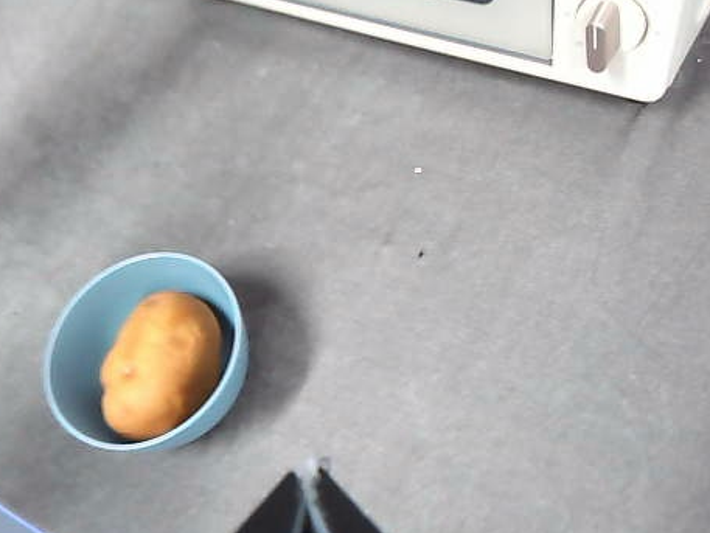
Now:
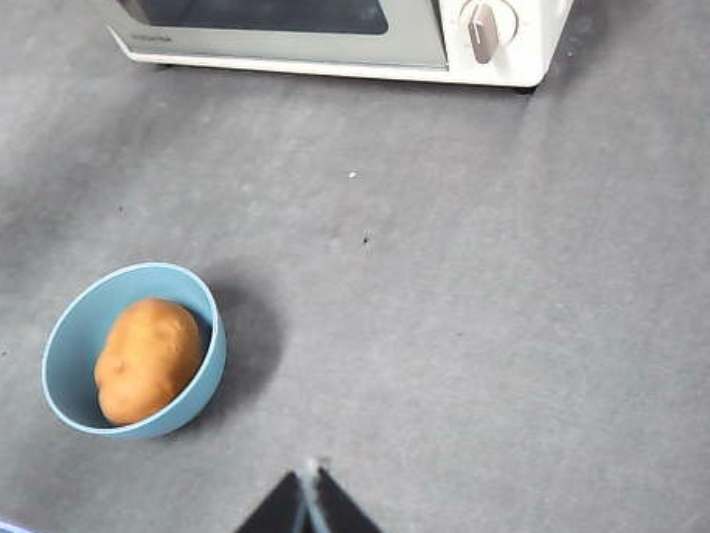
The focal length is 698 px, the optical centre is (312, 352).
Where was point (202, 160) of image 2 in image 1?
[252, 122]
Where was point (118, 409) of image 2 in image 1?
[122, 420]
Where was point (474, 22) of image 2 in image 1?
[594, 24]
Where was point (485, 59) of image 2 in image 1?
[599, 68]
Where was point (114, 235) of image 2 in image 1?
[145, 196]
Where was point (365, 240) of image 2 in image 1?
[421, 253]
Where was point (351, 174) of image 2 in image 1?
[417, 170]
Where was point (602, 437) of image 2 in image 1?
out of view
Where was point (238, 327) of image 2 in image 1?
[265, 331]
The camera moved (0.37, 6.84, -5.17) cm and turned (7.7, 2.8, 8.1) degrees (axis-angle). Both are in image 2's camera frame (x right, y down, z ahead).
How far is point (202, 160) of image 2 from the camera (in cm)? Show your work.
Match in image 1: (252, 122)
Lens distortion: small
Without the rotation = (252, 122) rotated by (-7.7, -2.8, -8.1) degrees = (196, 233)
Disparity in y = 233 - 160 = 73 px
Pixels from centre = 233 - 352 = -119 px
Depth = (focal length * move down - pixels from centre * move ahead) / disparity = (698 * 6.84 - (-119) * (-5.17)) / 73 = (4774.32 - 615.23) / 73 = 4159.09 / 73 = 57.0 cm
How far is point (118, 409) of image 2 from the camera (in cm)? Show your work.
Match in image 1: (122, 420)
Lens distortion: small
Without the rotation = (122, 420) rotated by (-7.7, -2.8, -8.1) degrees = (98, 548)
Disparity in y = 548 - 409 = 139 px
Pixels from centre = 548 - 352 = 196 px
Depth = (focal length * move down - pixels from centre * move ahead) / disparity = (698 * 6.84 - 196 * (-5.17)) / 139 = (4774.32 - (-1013.32)) / 139 = 5787.64 / 139 = 41.6 cm
